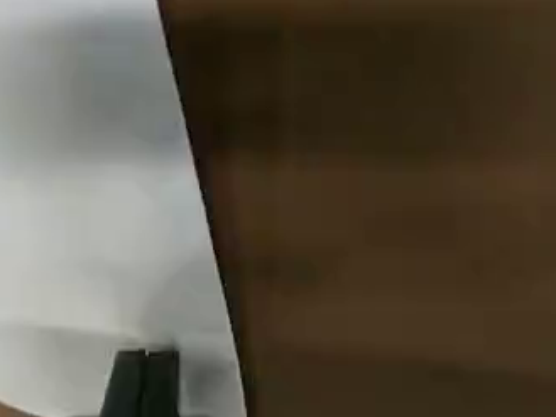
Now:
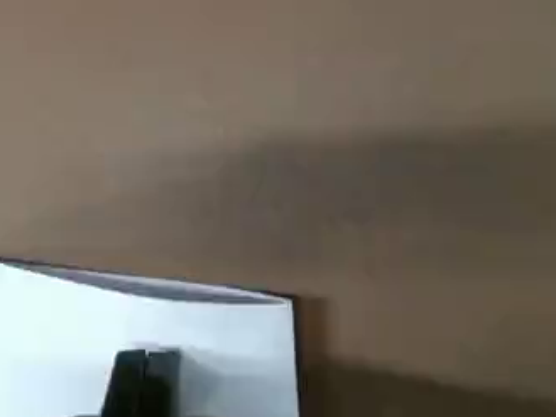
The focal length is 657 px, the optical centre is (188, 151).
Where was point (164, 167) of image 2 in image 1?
out of view
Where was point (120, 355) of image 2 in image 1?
on the gripper
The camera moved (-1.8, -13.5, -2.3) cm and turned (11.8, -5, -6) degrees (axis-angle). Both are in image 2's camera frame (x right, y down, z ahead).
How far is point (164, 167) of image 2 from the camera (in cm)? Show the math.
Same point in image 1: out of view, so can't triangulate
Estimated depth ≈ 17.9 cm
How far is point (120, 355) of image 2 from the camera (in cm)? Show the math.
Same point in image 1: it moves with the camera, so can't triangulate
Estimated depth ≈ 14.6 cm
